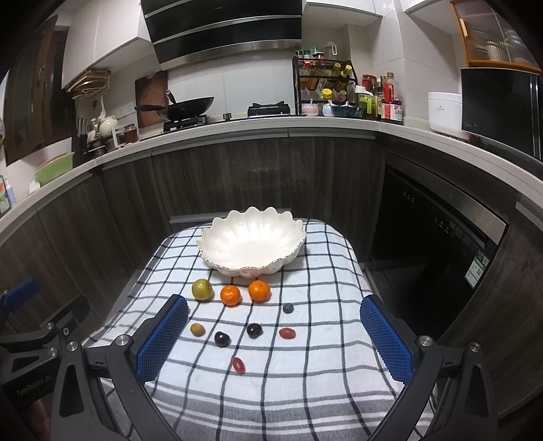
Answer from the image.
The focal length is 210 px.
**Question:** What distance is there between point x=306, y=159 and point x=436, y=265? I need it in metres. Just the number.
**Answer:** 0.602

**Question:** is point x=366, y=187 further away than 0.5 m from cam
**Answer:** yes

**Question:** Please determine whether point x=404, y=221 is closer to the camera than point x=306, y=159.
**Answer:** yes

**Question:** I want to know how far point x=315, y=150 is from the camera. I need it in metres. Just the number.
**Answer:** 0.761

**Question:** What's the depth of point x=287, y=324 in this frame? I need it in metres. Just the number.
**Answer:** 0.374

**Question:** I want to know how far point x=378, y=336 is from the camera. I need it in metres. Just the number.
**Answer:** 0.085

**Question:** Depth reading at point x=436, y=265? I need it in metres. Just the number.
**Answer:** 0.468

